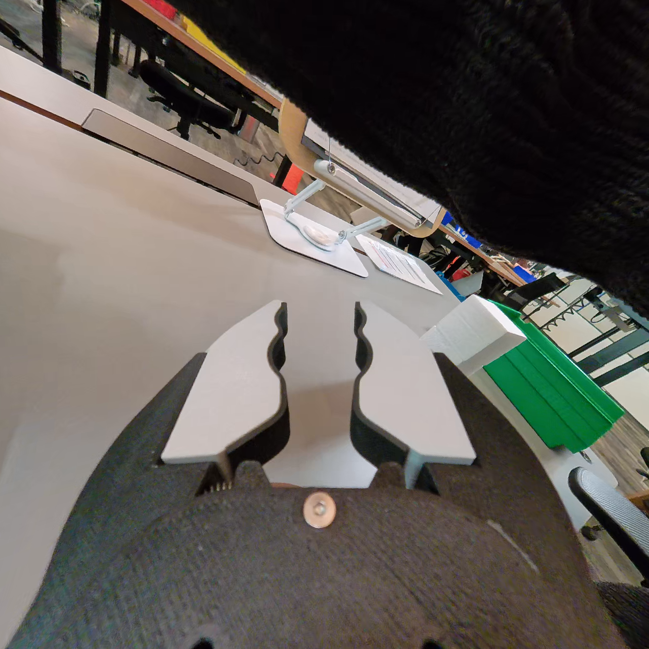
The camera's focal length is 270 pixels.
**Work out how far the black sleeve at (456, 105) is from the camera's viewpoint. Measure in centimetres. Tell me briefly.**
I'd say 8.3 centimeters.

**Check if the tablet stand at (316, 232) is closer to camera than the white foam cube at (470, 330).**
nope

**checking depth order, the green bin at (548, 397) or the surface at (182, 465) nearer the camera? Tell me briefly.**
The closer one is the surface at (182, 465).

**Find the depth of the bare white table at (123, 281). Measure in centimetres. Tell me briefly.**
23.5 centimeters, roughly.

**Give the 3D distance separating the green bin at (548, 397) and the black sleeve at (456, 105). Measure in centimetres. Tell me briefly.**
Roughly 57.1 centimeters in a straight line.

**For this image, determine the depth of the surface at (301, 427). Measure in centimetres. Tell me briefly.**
Looks like 23.5 centimeters.

